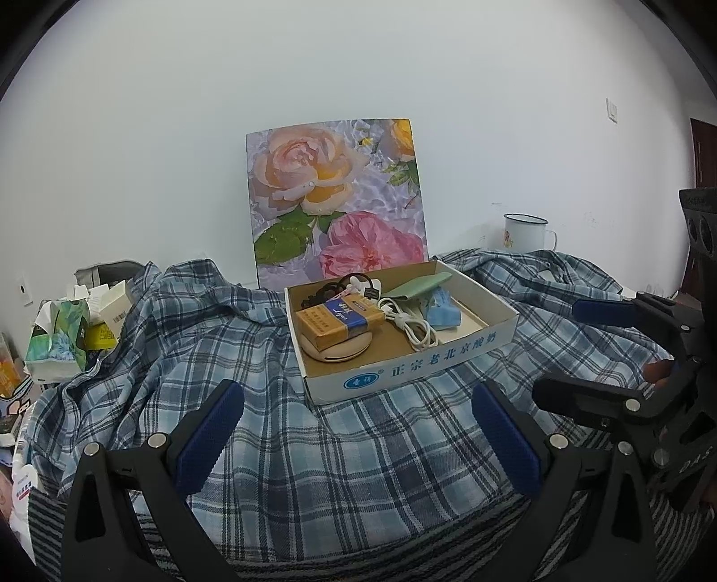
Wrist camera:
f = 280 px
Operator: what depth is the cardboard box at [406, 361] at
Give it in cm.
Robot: 23.3 centimeters.
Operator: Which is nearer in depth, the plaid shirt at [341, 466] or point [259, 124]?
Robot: The plaid shirt at [341, 466].
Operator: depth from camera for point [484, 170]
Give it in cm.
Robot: 54.4 centimeters.
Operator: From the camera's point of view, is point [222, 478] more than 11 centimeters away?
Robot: Yes.
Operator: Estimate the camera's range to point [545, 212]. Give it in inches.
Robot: 24.5 inches.
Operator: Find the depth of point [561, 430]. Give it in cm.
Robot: 16.0 centimeters.
